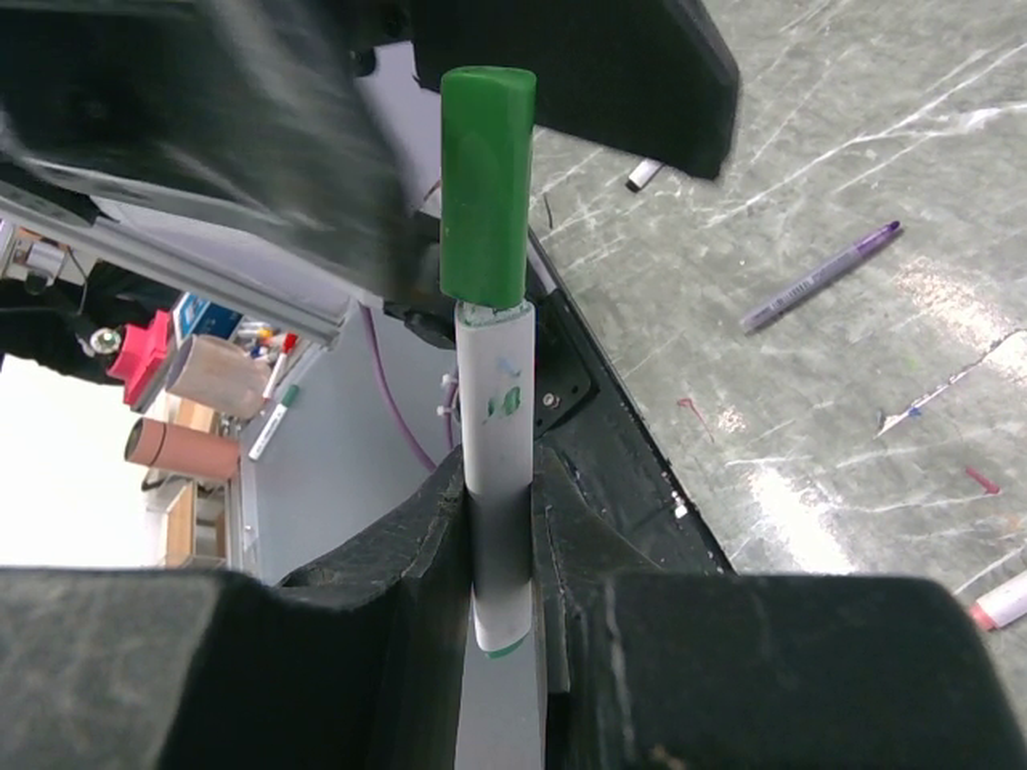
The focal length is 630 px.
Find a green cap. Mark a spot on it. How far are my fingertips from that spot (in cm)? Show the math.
Where the fingertips would meet: pixel (503, 459), depth ≈ 14.9 cm
Green cap: pixel (487, 100), depth ≈ 7.6 cm
Ahead = object depth - fingertip depth = 7.6 - 14.9 = -7.3 cm
Right of the fingertips ≈ 0.1 cm
Down from the fingertips ≈ -5.2 cm
Distance = √(ahead² + right² + down²) = √((-7.3)² + 0.1² + (-5.2)²) = 9.0 cm
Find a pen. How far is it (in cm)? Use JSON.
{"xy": [860, 249], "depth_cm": 36.7}
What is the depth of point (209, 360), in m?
0.854
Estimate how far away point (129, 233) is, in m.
0.642
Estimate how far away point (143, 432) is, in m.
0.835
